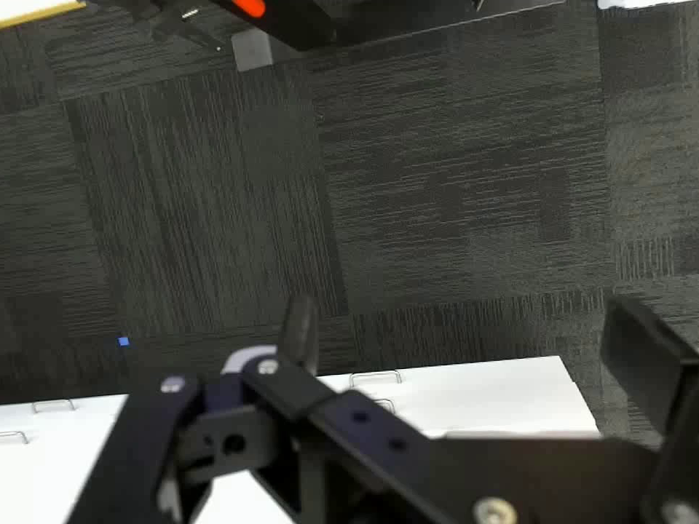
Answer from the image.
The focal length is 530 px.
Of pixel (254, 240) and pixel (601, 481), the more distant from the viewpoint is pixel (254, 240).
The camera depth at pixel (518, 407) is 3.1 feet.
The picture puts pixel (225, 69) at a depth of 4.1 feet.
